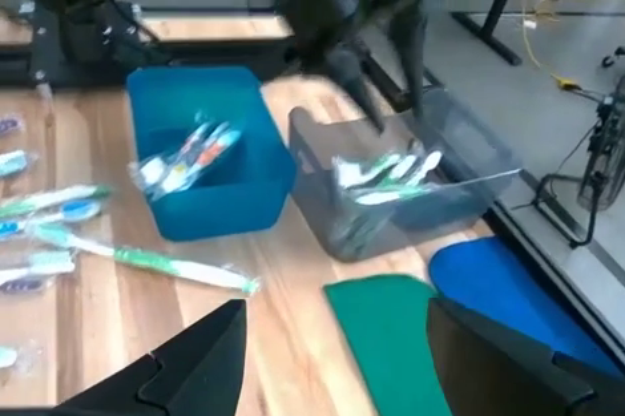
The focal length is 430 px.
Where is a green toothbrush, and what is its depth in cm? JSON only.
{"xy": [210, 274], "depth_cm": 35.7}
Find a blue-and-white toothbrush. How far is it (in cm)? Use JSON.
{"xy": [4, 165], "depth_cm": 40.0}
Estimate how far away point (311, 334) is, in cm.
33.5
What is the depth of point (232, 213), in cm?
36.6
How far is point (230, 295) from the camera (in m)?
0.347
